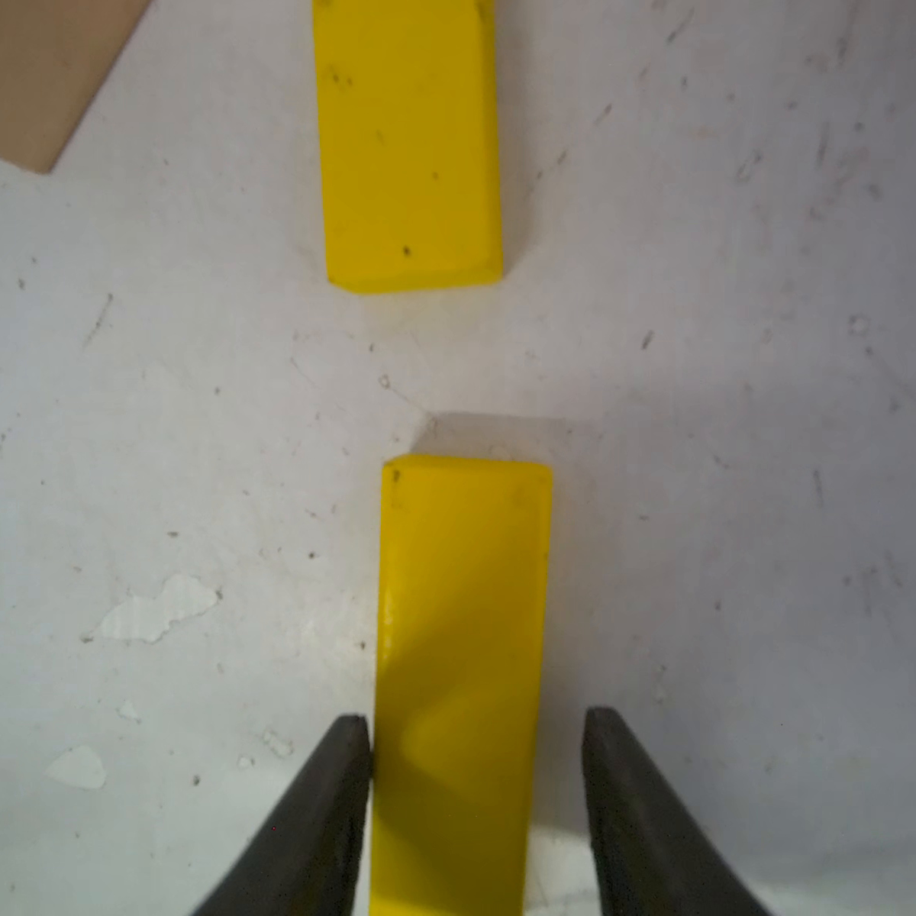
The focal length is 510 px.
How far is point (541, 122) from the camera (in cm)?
9.7
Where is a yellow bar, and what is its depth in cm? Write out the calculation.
Position in the image: (467, 513)
Edges: (377, 685), (539, 691)
Size in the image = √((539 − 377)² + (691 − 685)²) = 162 px
Real size ≈ 2.9 cm
Depth = focal length × real size ÷ size in the image = 510 × 2.9 ÷ 162 = 9.1 cm
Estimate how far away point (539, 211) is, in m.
0.10
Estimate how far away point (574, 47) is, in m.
0.10
